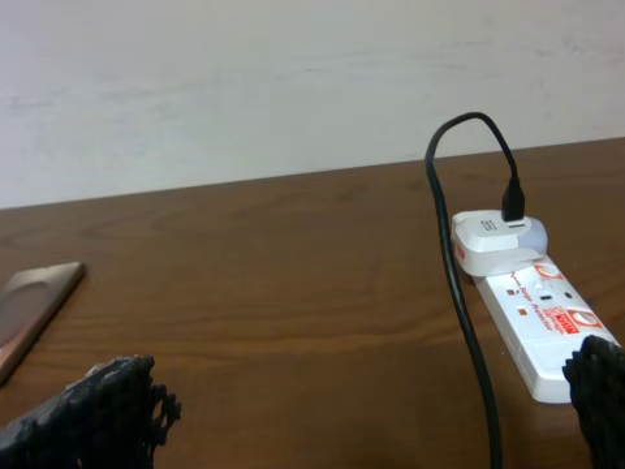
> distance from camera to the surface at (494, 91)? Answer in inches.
~21.7 in.
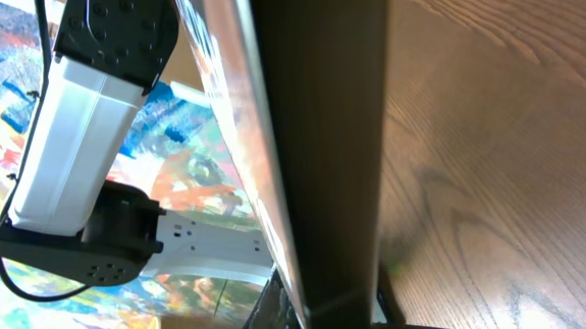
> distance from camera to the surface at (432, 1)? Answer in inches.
~23.9 in.
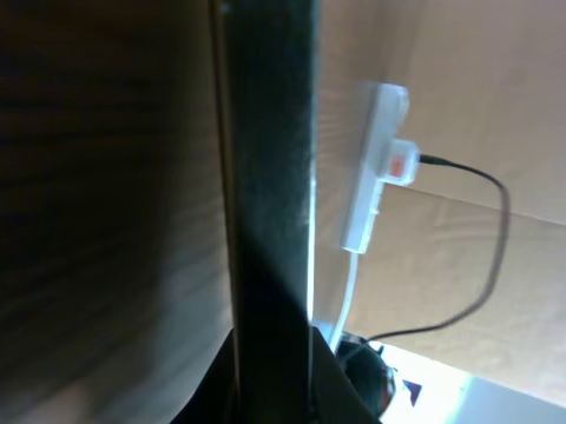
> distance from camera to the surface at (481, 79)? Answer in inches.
~29.8 in.
